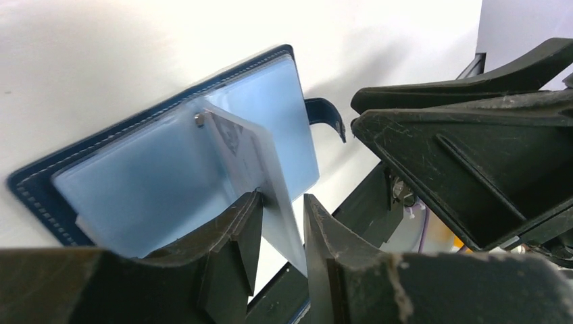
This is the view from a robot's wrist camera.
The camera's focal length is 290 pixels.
(1) The spot at pixel x=540, y=32 and the spot at pixel x=447, y=97: which one is nearer to the camera?
Solution: spot at pixel x=447, y=97
(2) The spot at pixel x=369, y=190 and the spot at pixel x=90, y=154: which one is nearer to the camera?
Solution: spot at pixel x=90, y=154
(3) The spot at pixel x=100, y=120 and the spot at pixel x=265, y=41: which one is nearer to the camera?
Solution: spot at pixel x=100, y=120
(4) From the camera, how far is the spot at pixel x=480, y=139 (millimeters)? Leave out the unit.
Solution: 124
(5) how far between the spot at pixel x=265, y=41 and the spot at pixel x=540, y=32
Use millimeters. Leave out the unit.
Solution: 546
